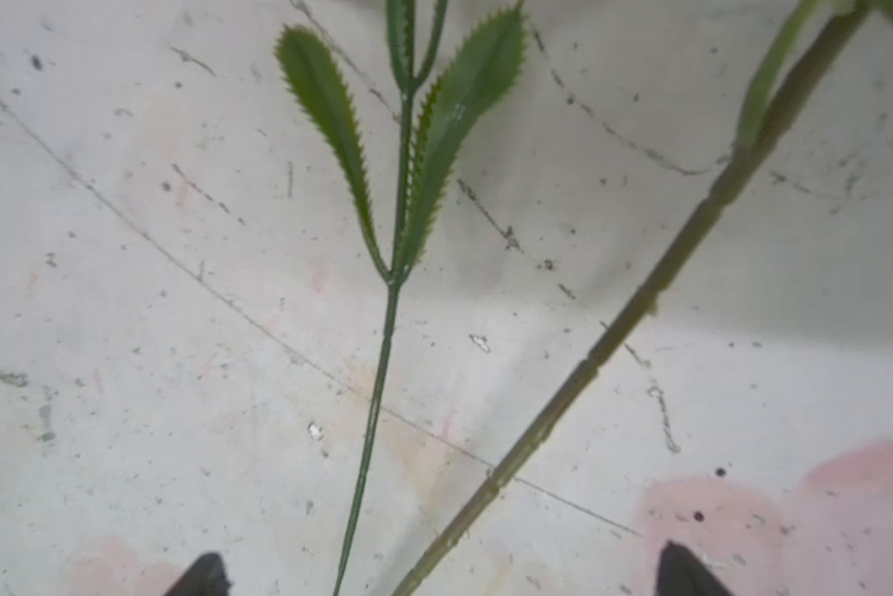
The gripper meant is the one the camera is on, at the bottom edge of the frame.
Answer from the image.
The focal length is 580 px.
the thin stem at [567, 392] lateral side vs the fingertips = right
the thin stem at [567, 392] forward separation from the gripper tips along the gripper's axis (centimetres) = 5
